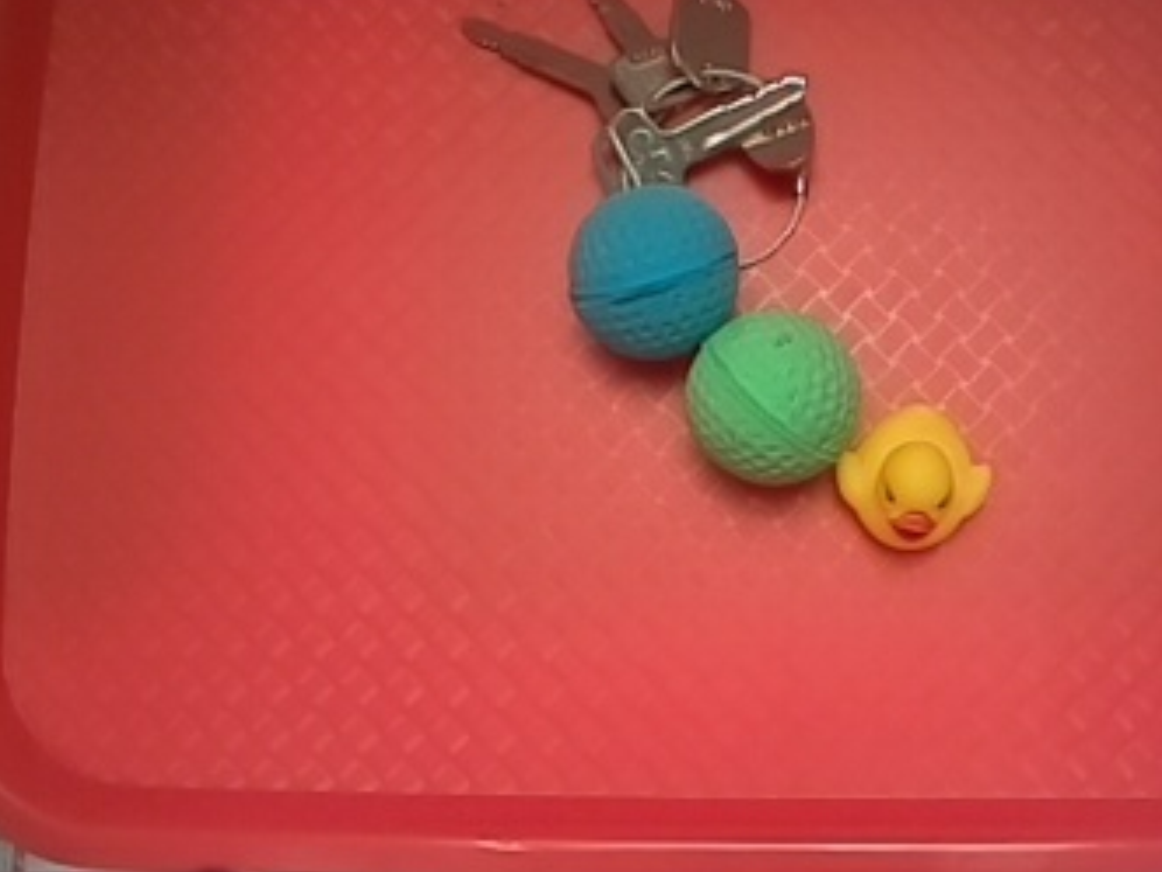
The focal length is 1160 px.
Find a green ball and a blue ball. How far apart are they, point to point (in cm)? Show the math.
Green ball: at (771, 404), depth ~ 25.6 cm
Blue ball: at (656, 278), depth ~ 25.7 cm
Difference in the image plane ~ 3.8 cm
Depth difference = 25.7 - 25.6 = 0.1 cm
Straight-line distance = sqrt(difference in the image plane**2 + depth difference**2) = sqrt(3.8**2 + 0.1**2) = 3.8 cm
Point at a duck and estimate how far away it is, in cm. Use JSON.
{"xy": [915, 478], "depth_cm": 26.0}
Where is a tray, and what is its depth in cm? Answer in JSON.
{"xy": [117, 688], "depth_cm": 28.6}
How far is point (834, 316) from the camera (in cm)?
28.6
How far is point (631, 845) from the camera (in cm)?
26.4
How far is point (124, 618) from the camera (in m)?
0.288
